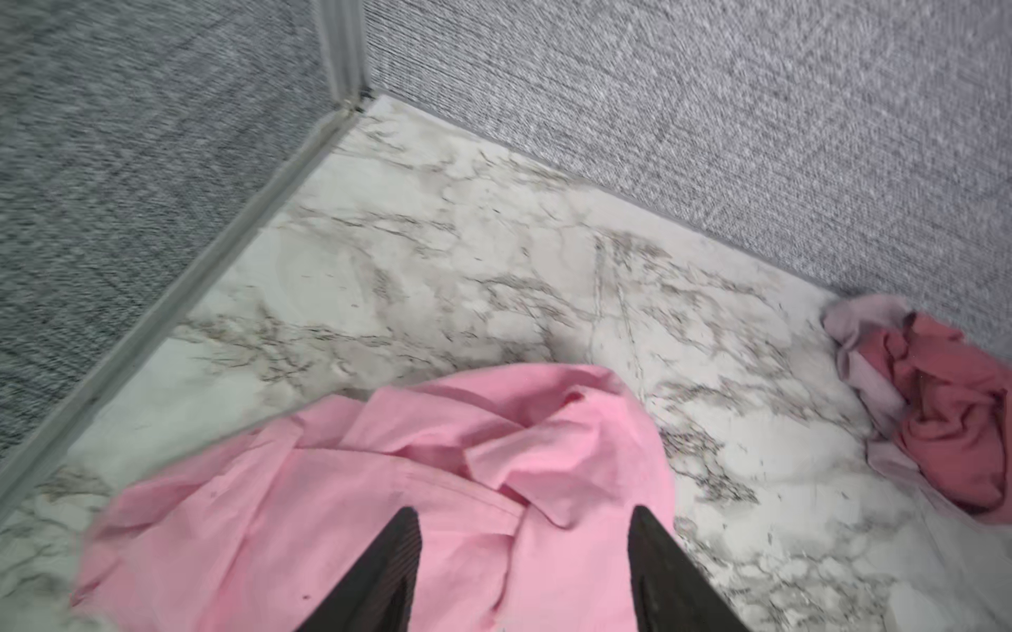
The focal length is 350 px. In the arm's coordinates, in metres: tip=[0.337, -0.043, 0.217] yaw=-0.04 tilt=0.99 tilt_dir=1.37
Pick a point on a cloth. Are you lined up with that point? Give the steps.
Cloth: at (522, 453)
Spot straight below the gripper: (459, 530)
Gap right in the image ≈ 0.038 m
Gap up in the image ≈ 0.044 m
Image right, in the arm's axes = (cos(yaw), sin(yaw)) = (cos(-0.04), sin(-0.04)) = (0.999, -0.040)
Image up, in the arm's axes = (-sin(yaw), cos(yaw)) = (0.040, 0.999)
Move = gap right × image right + gap up × image up = 0.038 × (0.999, -0.040) + 0.044 × (0.040, 0.999) = (0.040, 0.042) m
New position = tip + move = (0.337, -0.043) + (0.040, 0.042) = (0.377, -0.001) m
Length of the move = √(0.040² + 0.042²) = 0.058 m
Lined up (within 0.02 m)? 0.058 ≥ 0.02, so no
